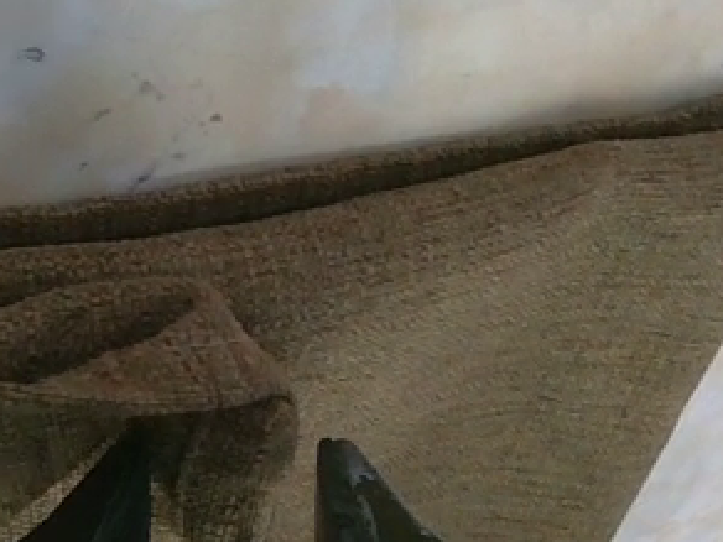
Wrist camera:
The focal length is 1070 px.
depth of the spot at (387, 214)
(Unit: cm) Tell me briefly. From where the picture was taken, the spot at (387, 214) is about 15.7cm away.
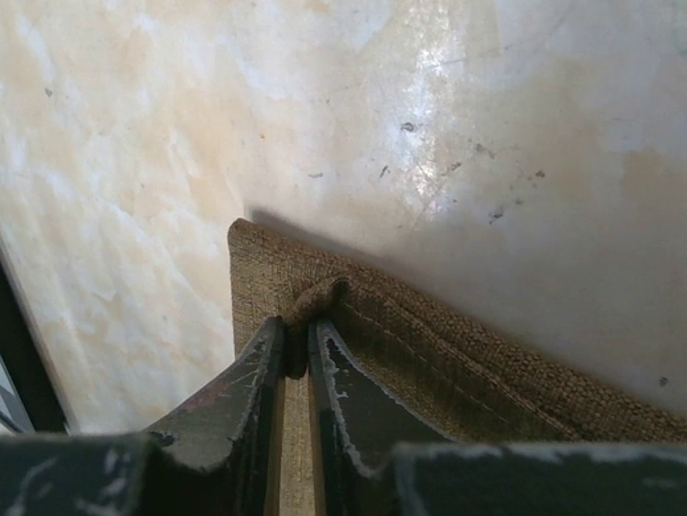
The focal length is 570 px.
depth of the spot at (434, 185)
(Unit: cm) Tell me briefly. From where the picture was taken, the spot at (434, 185) is about 11.7cm away.
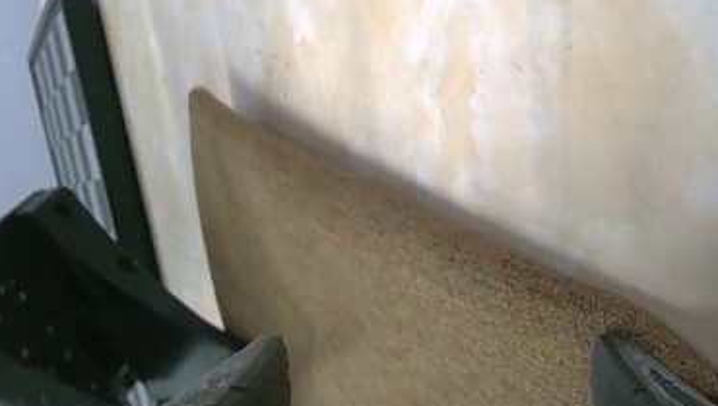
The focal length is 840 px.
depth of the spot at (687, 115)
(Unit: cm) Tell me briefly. From where the picture was taken, the spot at (687, 115) is about 11.9cm away.
